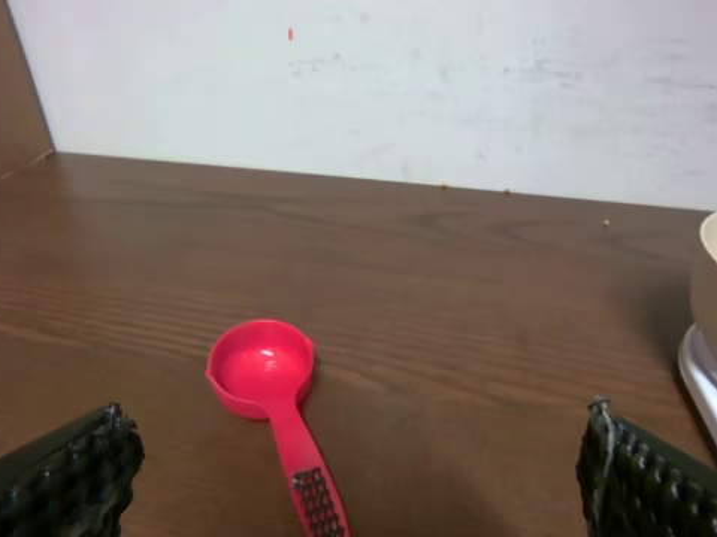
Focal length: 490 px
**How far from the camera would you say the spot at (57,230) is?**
That's 491 mm.

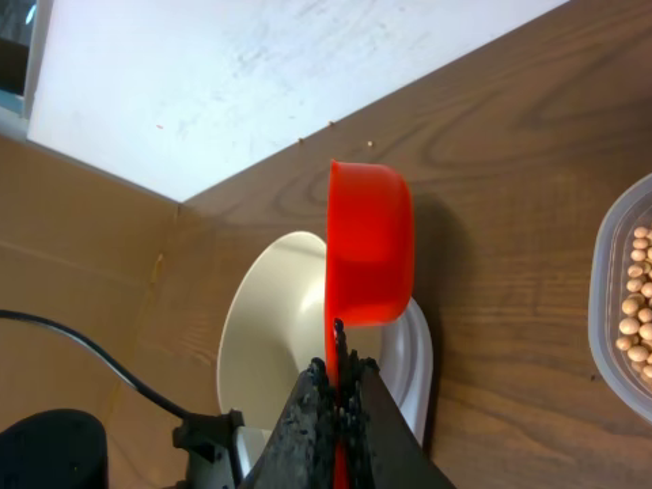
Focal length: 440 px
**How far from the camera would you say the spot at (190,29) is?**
That's 497 mm.

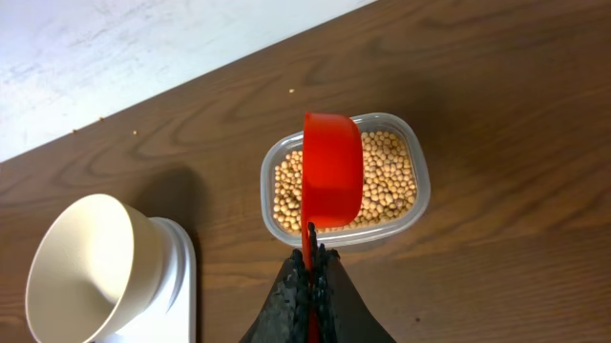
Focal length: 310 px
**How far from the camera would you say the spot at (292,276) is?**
That's 85 mm.

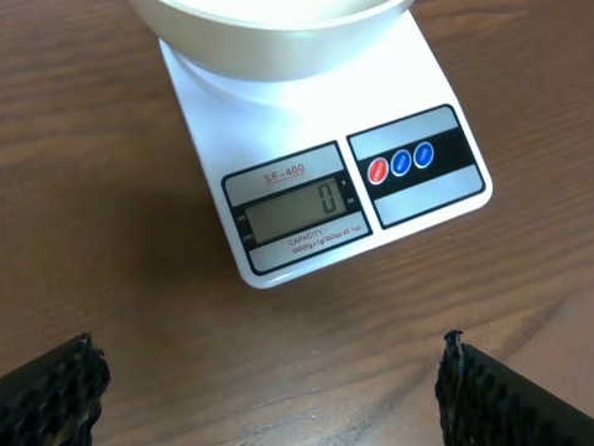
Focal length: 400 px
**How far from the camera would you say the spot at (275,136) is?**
That's 219 mm.

